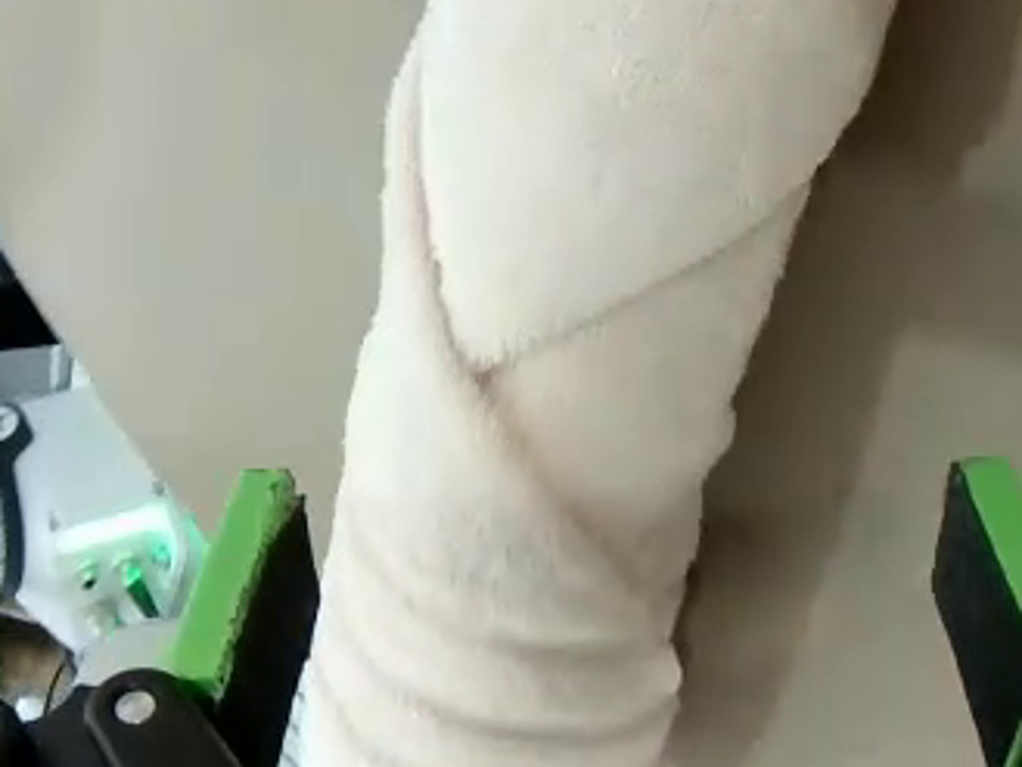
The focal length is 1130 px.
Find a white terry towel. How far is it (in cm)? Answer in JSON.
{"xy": [641, 63], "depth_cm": 15.7}
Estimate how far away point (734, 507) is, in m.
0.22
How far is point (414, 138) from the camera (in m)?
0.18
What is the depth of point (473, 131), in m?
0.17
